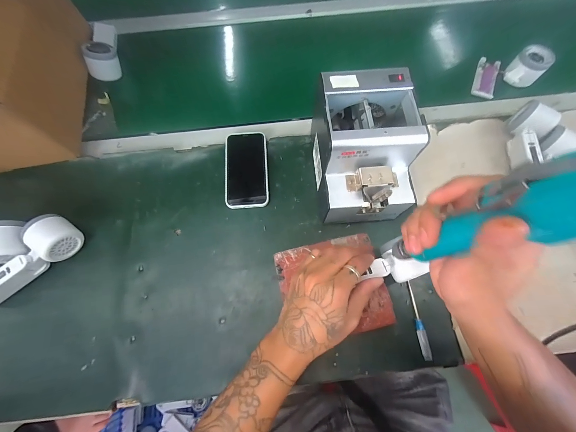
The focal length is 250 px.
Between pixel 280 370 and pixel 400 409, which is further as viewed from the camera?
pixel 400 409

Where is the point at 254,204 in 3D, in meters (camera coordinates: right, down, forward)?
(-0.058, -0.020, 0.438)

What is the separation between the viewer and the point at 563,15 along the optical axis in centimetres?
93.1

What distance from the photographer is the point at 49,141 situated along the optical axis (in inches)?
16.14

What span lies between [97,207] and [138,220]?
0.076 meters

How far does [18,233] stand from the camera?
373 mm

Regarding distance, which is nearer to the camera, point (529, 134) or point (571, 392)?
point (571, 392)

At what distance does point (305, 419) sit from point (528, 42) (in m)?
1.587

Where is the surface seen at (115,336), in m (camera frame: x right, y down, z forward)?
(-0.259, 0.181, 0.382)

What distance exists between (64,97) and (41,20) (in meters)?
0.133

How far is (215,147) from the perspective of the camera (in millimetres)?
477

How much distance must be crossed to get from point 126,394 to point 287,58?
0.792 metres

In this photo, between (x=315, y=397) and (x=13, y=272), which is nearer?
(x=13, y=272)

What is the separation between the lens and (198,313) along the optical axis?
387 mm

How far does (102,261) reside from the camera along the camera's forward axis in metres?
0.419

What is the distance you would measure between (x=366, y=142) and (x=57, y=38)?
0.592m

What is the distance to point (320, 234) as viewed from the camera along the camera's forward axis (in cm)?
42.4

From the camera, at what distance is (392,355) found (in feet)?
1.197

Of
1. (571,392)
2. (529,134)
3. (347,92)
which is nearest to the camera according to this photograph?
(571,392)

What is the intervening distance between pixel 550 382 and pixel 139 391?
469 millimetres

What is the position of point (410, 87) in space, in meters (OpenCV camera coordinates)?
(0.164, -0.171, 0.340)

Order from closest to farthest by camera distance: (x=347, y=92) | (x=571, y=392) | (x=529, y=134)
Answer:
(x=571, y=392), (x=347, y=92), (x=529, y=134)

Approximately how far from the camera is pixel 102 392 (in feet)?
1.532
